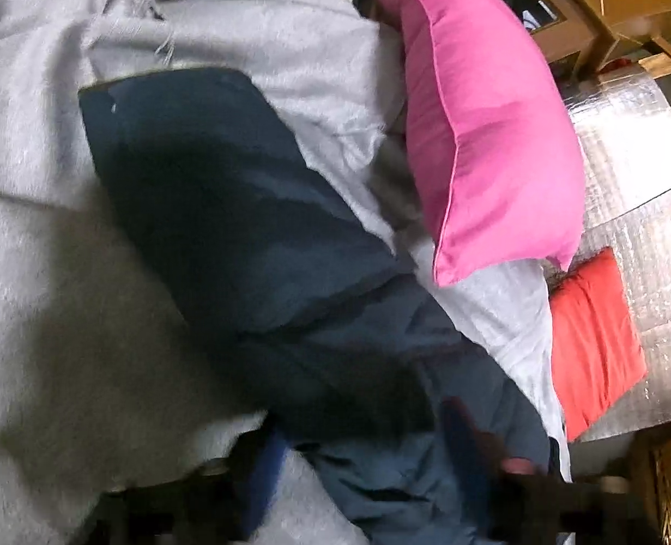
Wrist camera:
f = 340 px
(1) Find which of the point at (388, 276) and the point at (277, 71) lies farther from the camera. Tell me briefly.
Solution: Looks like the point at (277, 71).
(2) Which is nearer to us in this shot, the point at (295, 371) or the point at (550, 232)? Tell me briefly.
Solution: The point at (295, 371) is closer to the camera.
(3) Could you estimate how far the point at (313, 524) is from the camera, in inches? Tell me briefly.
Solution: About 4.1 inches.
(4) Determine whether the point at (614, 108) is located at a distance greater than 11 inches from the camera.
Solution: yes
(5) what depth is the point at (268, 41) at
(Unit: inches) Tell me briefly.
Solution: It's about 7.8 inches away.
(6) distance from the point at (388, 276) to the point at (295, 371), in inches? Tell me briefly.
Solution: About 2.3 inches apart.
